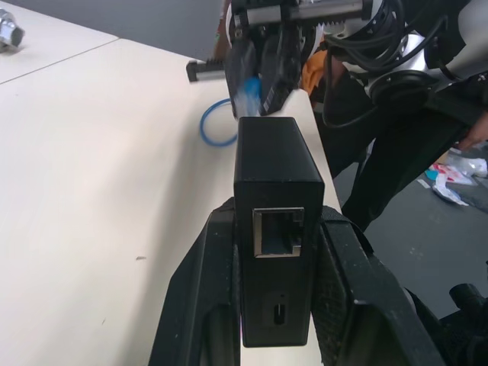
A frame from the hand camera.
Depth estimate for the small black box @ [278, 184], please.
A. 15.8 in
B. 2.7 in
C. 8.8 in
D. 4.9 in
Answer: B
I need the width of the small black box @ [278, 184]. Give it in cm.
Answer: 1.9 cm
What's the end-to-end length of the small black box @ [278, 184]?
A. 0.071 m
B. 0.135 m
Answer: A
